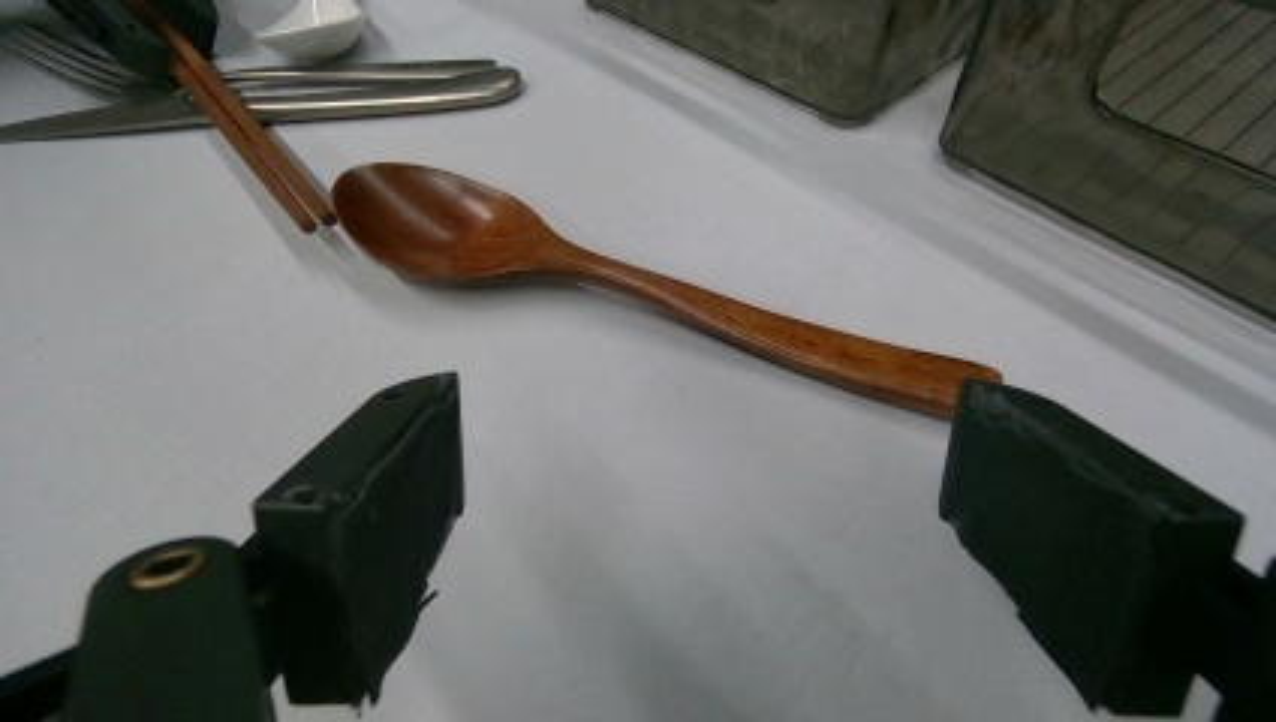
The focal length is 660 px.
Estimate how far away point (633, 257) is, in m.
0.19
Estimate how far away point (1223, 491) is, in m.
0.13
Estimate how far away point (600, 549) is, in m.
0.14
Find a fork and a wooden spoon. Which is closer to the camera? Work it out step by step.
Fork: pixel (305, 73), depth ≈ 25.8 cm
Wooden spoon: pixel (603, 272), depth ≈ 17.0 cm
Comparison: 17.0 < 25.8
Closer to the camera: wooden spoon
